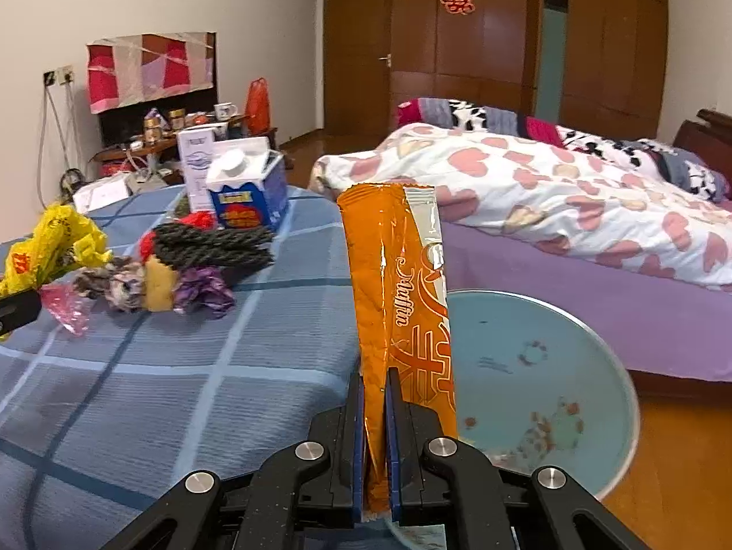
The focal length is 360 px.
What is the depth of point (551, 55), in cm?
233.5
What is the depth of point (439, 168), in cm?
77.1
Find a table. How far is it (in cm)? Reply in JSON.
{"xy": [155, 387], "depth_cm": 20.7}
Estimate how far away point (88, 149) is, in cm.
122.3
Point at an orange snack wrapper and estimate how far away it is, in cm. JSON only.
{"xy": [402, 306], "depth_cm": 13.3}
